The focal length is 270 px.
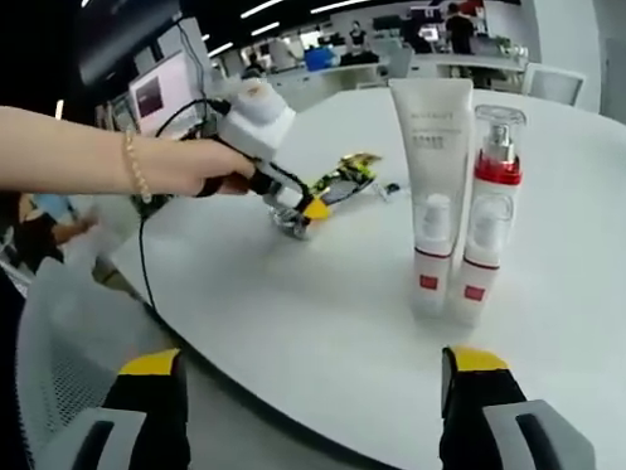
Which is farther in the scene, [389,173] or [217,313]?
[389,173]

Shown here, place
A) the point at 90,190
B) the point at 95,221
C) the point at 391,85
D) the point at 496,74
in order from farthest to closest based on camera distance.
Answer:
the point at 496,74
the point at 95,221
the point at 90,190
the point at 391,85

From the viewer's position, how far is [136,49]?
0.505m

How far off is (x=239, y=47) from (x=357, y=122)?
5.364m

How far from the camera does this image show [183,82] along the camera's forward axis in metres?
0.627

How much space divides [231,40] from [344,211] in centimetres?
580.4

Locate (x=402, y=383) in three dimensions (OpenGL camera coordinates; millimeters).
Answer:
(72, -119, -182)

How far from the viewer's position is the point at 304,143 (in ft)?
2.185

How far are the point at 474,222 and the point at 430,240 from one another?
0.109ft

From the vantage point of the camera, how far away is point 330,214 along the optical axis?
1.272ft

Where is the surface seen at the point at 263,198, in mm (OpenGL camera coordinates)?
(-58, 43, -309)

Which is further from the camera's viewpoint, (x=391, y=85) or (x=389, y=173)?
(x=389, y=173)

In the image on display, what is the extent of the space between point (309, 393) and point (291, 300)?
0.109m

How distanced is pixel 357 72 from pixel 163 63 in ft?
8.030

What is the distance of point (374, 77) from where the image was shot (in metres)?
2.535

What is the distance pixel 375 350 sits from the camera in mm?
213

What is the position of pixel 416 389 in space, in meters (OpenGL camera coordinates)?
(0.081, -0.122, -0.174)

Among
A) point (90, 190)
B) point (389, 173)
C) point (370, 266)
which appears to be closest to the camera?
point (90, 190)

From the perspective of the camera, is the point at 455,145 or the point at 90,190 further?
the point at 90,190

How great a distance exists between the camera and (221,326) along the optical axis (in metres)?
0.276

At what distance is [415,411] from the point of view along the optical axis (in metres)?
0.160

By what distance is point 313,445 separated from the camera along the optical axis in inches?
6.68

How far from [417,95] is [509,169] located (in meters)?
0.085
